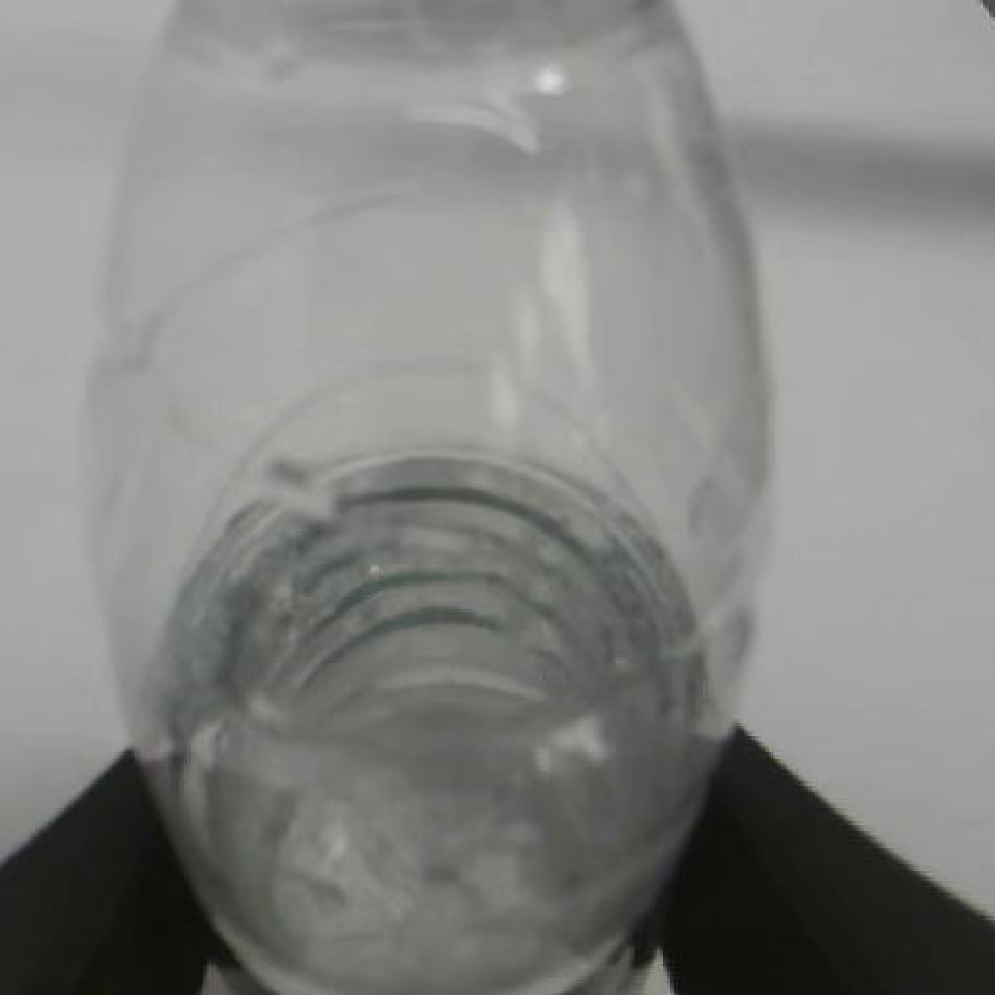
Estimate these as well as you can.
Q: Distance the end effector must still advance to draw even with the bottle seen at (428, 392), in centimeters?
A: approx. 16.1 cm
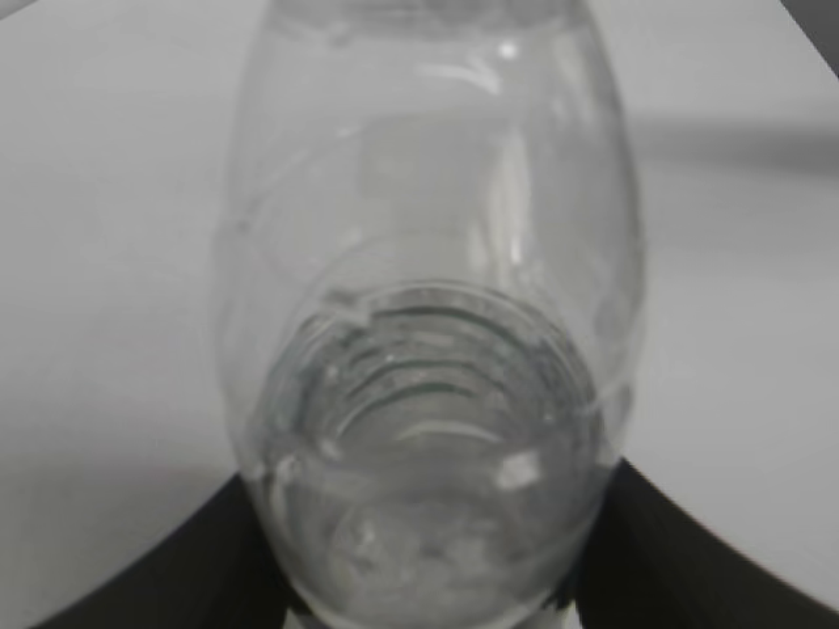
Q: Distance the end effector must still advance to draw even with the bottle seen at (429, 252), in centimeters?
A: approx. 15.6 cm
